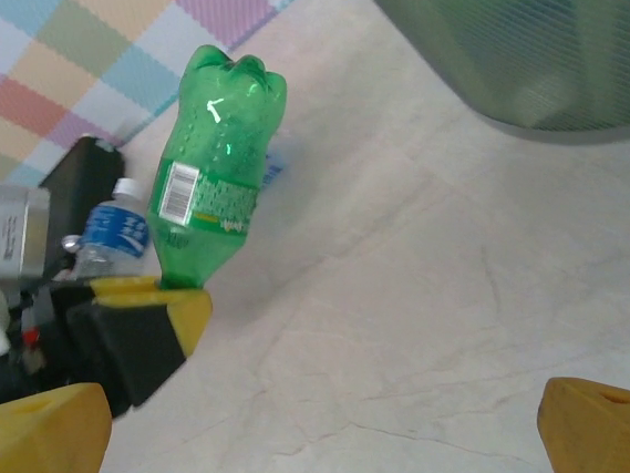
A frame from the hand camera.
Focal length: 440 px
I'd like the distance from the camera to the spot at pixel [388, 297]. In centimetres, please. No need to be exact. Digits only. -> 29
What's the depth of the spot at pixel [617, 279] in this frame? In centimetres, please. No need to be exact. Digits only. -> 21
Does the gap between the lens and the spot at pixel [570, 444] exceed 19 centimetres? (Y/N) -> N
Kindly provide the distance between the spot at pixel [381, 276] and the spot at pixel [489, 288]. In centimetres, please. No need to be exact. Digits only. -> 7
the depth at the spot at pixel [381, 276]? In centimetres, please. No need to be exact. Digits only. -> 30
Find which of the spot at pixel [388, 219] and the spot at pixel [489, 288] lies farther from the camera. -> spot at pixel [388, 219]
